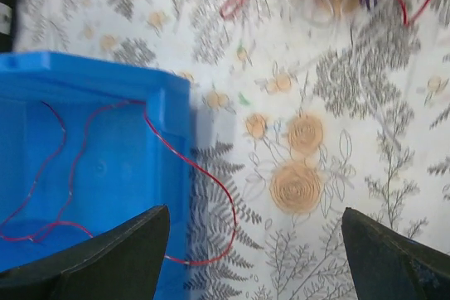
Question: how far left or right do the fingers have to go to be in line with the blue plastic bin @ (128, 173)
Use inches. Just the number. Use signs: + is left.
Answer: 4.7

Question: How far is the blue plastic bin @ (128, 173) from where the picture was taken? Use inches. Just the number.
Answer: 11.8

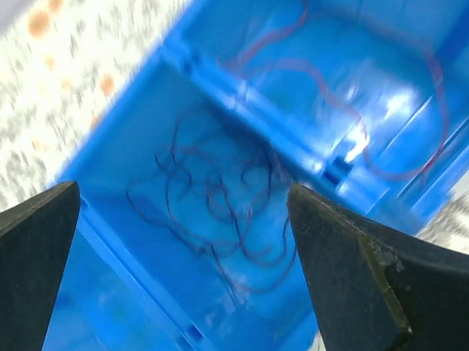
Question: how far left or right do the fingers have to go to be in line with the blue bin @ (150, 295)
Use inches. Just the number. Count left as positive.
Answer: 1.0

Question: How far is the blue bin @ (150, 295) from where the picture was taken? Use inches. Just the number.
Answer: 10.3

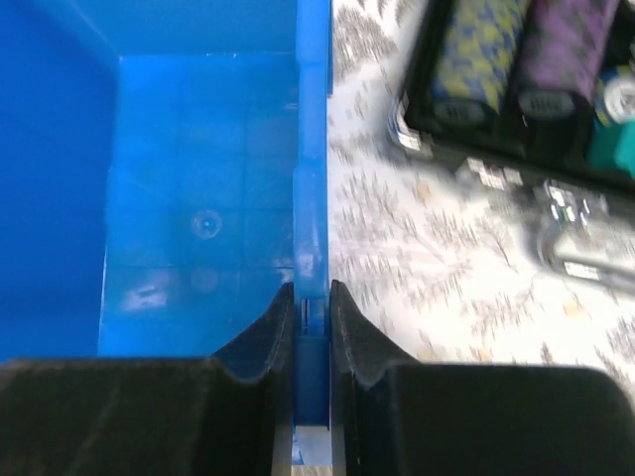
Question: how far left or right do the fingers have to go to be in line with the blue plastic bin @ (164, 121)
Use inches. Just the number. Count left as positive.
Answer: 3.7

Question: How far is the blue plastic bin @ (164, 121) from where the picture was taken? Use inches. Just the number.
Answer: 9.4

